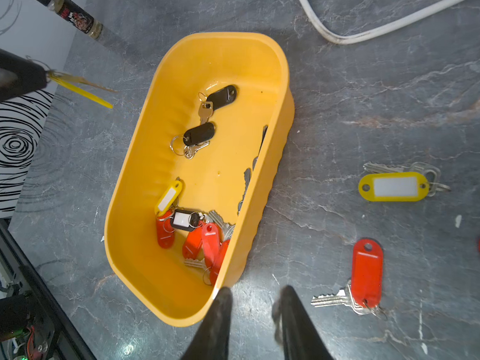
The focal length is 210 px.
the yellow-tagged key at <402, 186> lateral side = Right.
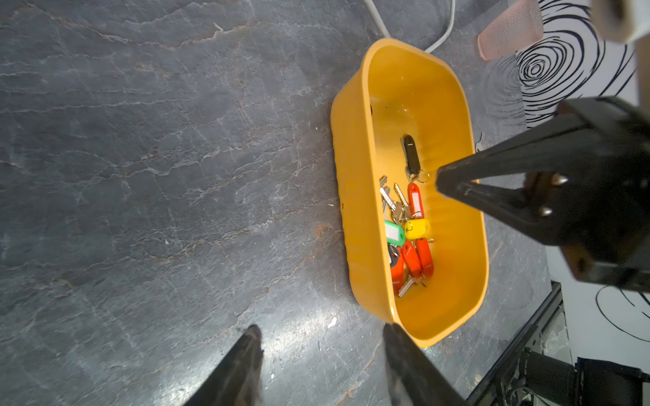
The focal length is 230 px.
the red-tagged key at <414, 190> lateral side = Right.
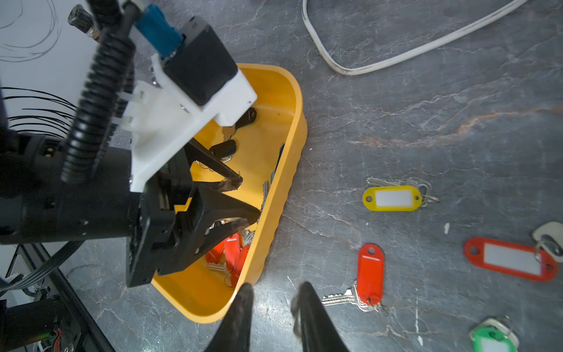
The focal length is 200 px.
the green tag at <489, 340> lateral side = Right.
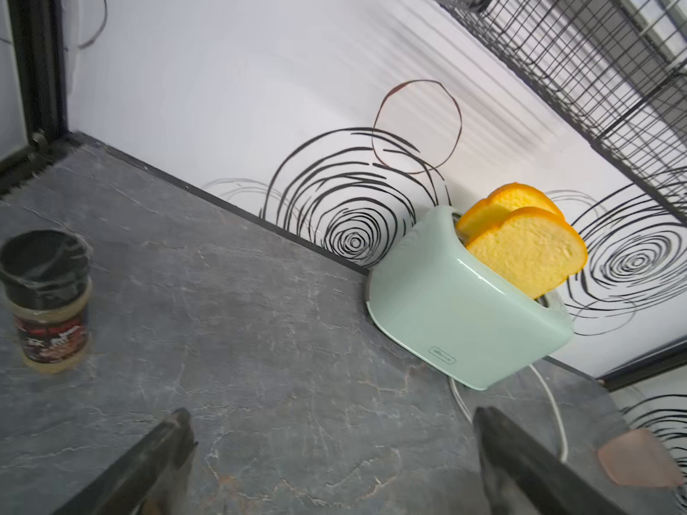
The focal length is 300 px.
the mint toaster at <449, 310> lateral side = Right.
